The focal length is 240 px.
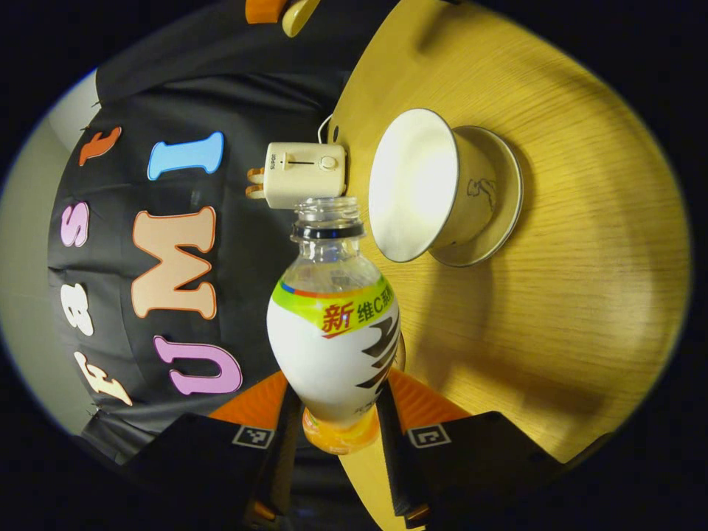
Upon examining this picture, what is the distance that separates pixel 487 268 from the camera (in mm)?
123

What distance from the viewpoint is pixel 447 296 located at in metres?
0.162

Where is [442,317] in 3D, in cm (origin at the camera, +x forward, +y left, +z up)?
(16.5, -6.7, -4.4)

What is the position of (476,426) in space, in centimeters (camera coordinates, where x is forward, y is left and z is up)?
(5.9, -4.7, -6.7)

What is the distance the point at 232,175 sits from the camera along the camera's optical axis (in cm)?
62.4

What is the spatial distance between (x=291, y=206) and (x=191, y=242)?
1.234 ft

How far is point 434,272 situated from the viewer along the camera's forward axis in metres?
0.179

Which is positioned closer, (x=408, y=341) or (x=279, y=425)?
(x=279, y=425)

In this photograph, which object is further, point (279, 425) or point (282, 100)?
point (282, 100)

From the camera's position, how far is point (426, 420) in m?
0.075

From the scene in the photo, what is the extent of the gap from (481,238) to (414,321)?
0.408 feet

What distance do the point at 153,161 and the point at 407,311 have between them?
0.922 meters

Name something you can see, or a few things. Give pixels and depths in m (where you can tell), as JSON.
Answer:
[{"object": "toaster", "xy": [302, 173], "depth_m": 0.408}, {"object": "white teacup", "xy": [417, 184]}, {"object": "water bottle", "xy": [333, 324]}]

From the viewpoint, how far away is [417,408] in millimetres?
85

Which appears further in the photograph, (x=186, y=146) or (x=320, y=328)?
(x=186, y=146)

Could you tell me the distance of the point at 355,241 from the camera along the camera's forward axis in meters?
0.094

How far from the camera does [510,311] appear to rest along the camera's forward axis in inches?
4.09

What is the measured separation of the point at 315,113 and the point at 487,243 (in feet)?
2.747
